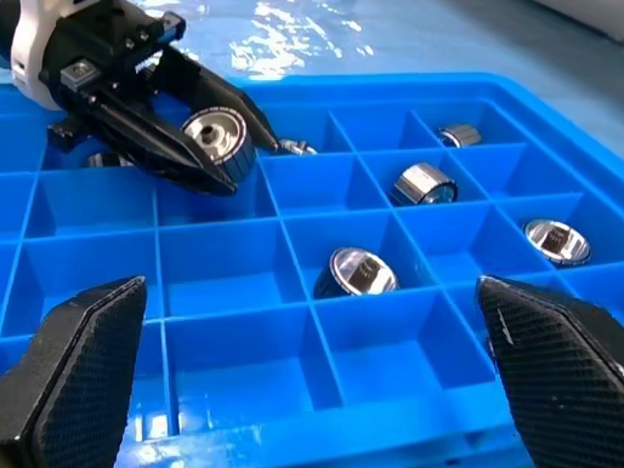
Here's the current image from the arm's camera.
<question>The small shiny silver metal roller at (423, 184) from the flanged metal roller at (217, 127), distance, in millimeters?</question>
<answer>110 millimeters.</answer>
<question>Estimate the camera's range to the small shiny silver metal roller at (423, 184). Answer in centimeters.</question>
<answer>24.7 centimeters.</answer>
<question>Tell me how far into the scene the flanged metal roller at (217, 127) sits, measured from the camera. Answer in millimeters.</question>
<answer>220 millimeters.</answer>
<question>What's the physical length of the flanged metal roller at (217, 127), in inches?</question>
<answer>1.4 inches.</answer>
